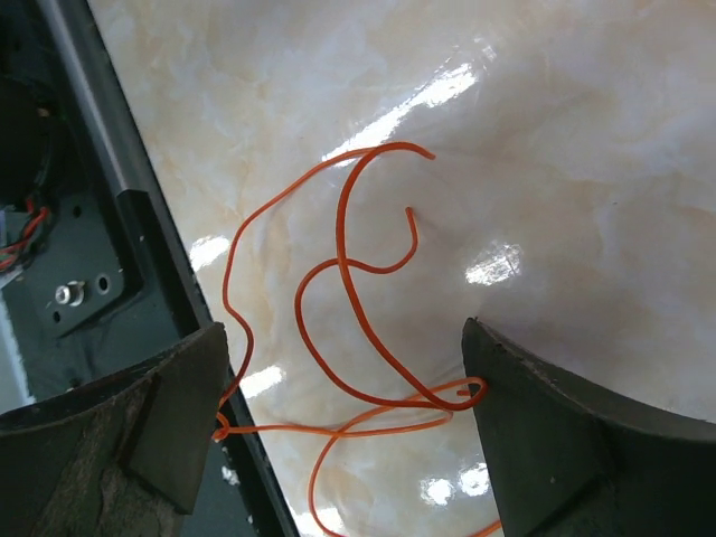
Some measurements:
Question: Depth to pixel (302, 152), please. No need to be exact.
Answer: Approximately 18 cm.

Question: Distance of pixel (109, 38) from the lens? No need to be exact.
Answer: Approximately 22 cm.

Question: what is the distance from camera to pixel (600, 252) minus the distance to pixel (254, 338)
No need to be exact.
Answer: Approximately -5 cm.

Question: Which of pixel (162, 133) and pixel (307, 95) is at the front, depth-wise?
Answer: Pixel (307, 95).

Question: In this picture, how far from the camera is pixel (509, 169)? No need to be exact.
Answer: Approximately 14 cm.

